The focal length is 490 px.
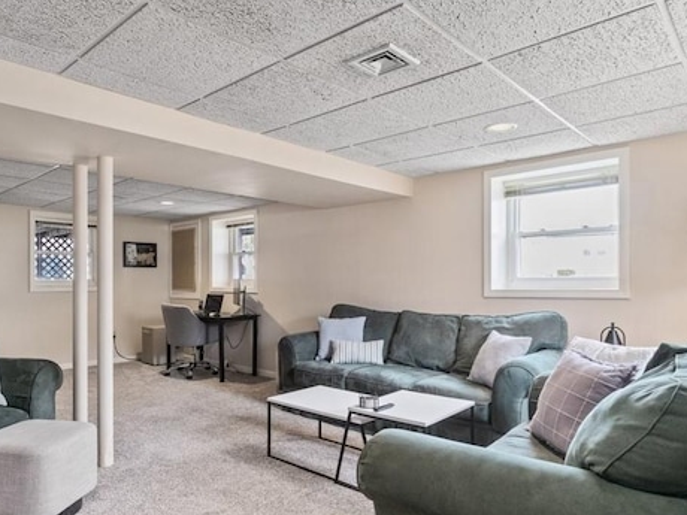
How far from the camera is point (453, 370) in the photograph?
407cm

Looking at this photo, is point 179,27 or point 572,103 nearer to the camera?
point 179,27

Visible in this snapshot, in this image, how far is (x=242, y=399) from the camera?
15.3 ft

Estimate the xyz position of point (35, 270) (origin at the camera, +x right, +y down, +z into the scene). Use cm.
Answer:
(-392, 17, 588)

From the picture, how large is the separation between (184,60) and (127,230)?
17.3 feet

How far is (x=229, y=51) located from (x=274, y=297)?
416 cm

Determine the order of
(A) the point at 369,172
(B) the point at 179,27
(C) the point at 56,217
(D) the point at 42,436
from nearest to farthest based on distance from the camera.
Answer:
(B) the point at 179,27, (D) the point at 42,436, (A) the point at 369,172, (C) the point at 56,217

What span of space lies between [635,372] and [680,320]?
1.73 meters

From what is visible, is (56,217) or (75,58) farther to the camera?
(56,217)

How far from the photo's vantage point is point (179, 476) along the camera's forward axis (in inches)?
110

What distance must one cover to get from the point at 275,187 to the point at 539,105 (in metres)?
2.22

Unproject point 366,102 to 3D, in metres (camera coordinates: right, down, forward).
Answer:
(0.12, -0.87, 2.76)

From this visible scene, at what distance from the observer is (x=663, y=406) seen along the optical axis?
1.23 metres

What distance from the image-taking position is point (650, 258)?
359cm

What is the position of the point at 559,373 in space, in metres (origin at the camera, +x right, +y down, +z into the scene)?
(0.97, 0.53, 2.30)

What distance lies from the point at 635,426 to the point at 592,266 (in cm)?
297

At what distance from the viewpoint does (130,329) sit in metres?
6.80

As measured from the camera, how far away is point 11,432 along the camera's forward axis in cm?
231

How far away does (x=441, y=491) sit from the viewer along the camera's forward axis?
53.6 inches

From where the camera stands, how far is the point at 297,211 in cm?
577

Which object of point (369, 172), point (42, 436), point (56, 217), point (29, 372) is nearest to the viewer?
point (42, 436)

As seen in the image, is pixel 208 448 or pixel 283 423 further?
pixel 283 423

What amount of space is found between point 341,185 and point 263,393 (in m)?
2.29
